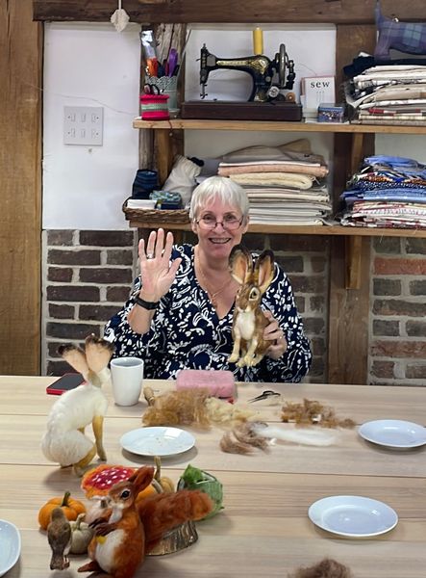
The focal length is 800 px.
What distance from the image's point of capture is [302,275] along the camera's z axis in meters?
3.21

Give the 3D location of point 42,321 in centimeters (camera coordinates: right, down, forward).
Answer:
(-70, 13, 330)

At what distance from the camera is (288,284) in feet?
8.26

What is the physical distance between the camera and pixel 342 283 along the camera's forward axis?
3160mm

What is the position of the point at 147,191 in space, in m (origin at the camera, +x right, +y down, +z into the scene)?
(-0.25, -0.37, 3.02)

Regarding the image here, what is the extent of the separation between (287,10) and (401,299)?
1.20m

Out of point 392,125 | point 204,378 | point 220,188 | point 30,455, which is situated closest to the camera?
point 30,455

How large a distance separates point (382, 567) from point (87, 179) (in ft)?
7.64

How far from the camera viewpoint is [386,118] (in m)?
2.84

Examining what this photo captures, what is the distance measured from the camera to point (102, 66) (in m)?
3.16

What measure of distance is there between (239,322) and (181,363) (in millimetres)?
447

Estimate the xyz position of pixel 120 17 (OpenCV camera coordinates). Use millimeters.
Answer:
(-346, -1013, 3006)

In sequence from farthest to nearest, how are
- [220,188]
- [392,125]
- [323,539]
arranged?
[392,125], [220,188], [323,539]

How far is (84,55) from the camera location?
3.16m

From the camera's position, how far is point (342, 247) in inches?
123

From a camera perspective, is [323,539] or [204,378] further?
[204,378]

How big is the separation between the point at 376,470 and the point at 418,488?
105 mm

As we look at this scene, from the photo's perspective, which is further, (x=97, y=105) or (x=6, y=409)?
(x=97, y=105)

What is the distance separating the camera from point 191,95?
124 inches

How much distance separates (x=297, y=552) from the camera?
4.04 feet

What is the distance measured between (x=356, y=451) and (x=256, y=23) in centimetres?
198

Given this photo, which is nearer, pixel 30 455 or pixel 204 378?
pixel 30 455

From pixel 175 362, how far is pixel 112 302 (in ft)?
3.01
